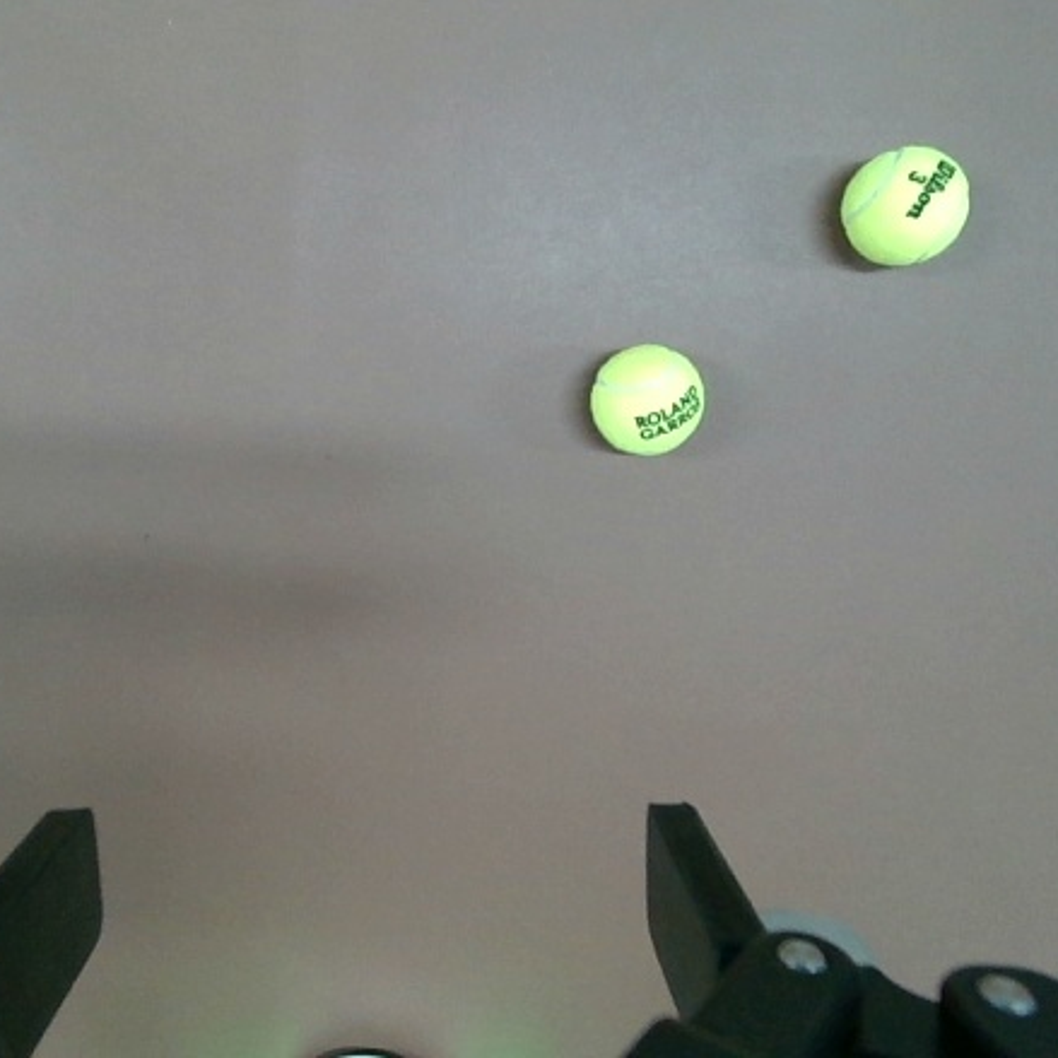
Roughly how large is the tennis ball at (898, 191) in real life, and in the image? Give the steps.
Real span ≈ 6.7 cm
Edges: (880, 155), (931, 256)
Span in pixels = √((931 − 880)² + (256 − 155)²) = 113 px
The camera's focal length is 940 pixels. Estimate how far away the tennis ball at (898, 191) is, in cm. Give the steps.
Distance = focal length × real span / span in pixels = 940 × 6.7 / 113 = 55.7 cm
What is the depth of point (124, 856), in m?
0.68
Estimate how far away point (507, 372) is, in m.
0.61
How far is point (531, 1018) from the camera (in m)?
0.69
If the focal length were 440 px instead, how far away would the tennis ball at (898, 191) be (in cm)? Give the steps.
Distance = focal length × real span / span in pixels = 440 × 6.7 / 113 = 26.1 cm
